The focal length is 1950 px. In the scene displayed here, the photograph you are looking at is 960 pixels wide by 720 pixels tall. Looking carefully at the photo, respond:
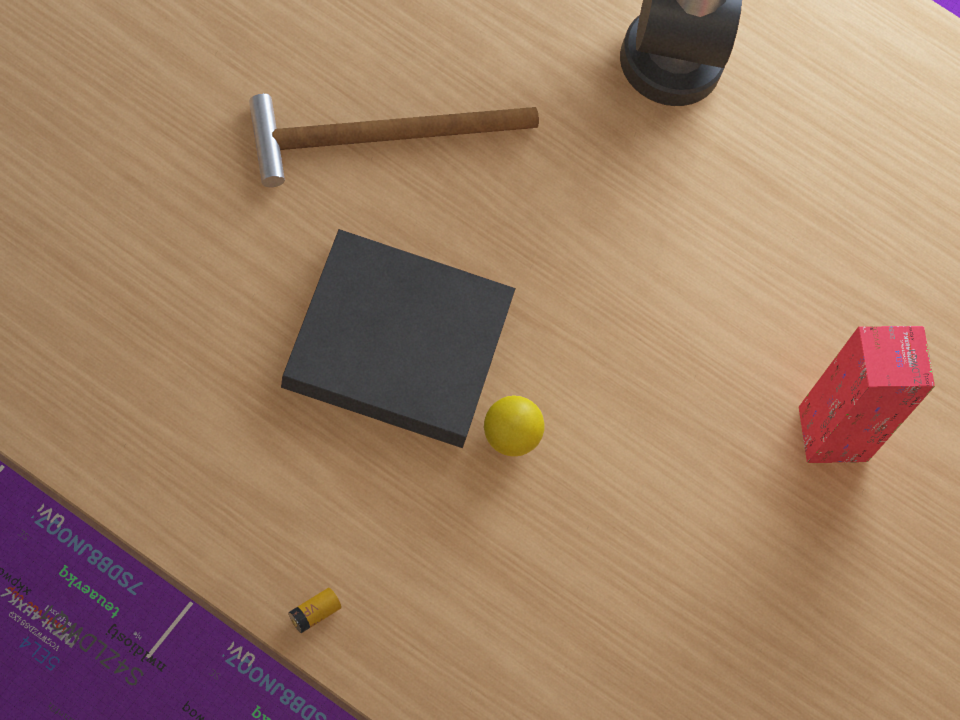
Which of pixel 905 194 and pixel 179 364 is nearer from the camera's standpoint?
pixel 179 364

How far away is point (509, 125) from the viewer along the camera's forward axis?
2.307 m

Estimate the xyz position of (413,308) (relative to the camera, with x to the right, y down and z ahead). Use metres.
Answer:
(-0.074, -0.058, 2.174)

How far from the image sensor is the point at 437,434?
7.007 feet

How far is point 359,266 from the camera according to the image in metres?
2.186

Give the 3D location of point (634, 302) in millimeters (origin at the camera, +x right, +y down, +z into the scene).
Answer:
(179, -67, 2255)

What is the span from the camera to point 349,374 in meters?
2.130

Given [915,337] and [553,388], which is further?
[553,388]

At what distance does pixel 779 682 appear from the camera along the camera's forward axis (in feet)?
6.859

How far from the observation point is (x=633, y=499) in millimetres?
2154

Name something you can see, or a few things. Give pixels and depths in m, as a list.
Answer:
- battery (315, 610): 2.024 m
- box (398, 338): 2.156 m

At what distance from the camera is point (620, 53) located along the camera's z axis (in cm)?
238.6

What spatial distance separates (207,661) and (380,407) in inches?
29.72

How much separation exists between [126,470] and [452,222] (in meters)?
0.480

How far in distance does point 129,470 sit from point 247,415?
141 mm

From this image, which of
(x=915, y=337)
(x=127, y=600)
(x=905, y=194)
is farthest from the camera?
(x=127, y=600)

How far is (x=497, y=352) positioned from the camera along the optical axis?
220.4 cm

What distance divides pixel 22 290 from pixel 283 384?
30.9 centimetres
